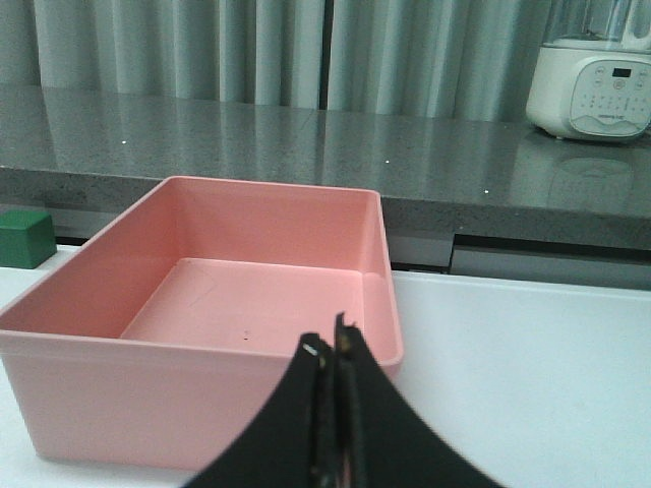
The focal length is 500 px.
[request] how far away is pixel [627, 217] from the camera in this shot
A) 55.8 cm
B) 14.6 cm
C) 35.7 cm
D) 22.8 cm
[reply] A) 55.8 cm
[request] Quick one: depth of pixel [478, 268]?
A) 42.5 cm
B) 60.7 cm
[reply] B) 60.7 cm
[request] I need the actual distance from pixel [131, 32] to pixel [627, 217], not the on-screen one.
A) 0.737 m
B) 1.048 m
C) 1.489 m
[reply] B) 1.048 m
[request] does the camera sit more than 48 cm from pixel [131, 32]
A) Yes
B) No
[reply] A) Yes
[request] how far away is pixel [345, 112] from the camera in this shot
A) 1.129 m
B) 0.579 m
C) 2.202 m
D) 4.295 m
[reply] A) 1.129 m
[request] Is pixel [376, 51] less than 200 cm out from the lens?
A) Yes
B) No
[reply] A) Yes
